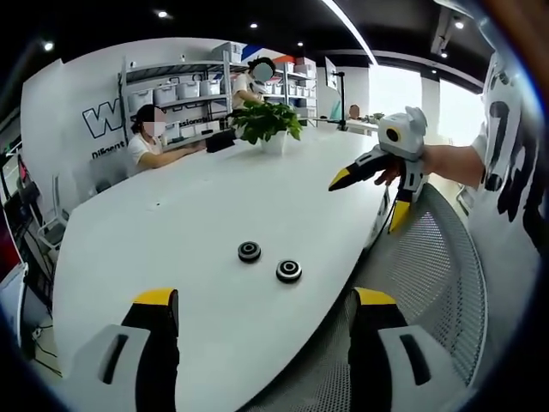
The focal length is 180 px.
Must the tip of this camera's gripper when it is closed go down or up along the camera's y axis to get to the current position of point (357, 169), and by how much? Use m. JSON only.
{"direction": "up", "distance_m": 0.125}

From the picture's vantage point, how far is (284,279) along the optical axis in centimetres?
28.3

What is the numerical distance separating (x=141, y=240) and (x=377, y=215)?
0.649 m

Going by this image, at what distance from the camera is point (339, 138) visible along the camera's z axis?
132.8 centimetres

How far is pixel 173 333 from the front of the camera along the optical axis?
6.9 cm

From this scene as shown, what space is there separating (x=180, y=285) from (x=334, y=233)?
33.6 centimetres

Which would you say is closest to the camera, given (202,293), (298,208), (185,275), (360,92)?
(202,293)

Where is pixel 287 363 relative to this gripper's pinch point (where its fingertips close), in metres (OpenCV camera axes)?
(0.017, 0.144, 0.058)

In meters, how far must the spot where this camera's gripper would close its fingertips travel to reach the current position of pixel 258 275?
0.200

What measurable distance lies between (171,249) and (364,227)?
0.455 metres

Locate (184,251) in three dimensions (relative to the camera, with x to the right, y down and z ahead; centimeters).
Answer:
(-19.1, 9.2, 35.9)

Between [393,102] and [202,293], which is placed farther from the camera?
[393,102]

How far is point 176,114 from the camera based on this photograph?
2.266 meters

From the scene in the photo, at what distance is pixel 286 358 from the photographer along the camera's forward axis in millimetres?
180

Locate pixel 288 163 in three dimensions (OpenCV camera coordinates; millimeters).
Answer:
(75, -206, 802)

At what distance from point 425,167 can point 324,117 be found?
2.047 metres

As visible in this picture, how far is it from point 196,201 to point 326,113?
17.274ft

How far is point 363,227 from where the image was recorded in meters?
0.401

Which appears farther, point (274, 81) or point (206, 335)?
point (274, 81)

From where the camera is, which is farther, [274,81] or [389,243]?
[274,81]

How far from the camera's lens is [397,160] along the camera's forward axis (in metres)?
0.247

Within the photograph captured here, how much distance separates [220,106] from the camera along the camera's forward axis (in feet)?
8.726

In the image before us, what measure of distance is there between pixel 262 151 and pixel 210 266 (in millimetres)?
816

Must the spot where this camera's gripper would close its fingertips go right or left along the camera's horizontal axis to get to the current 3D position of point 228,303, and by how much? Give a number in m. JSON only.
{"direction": "left", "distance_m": 0.073}

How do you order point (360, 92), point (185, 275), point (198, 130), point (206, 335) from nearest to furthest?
point (206, 335) < point (185, 275) < point (198, 130) < point (360, 92)

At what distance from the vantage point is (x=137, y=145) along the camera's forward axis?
0.917m

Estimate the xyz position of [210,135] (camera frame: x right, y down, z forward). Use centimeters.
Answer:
(-82.8, -99.7, 221.4)
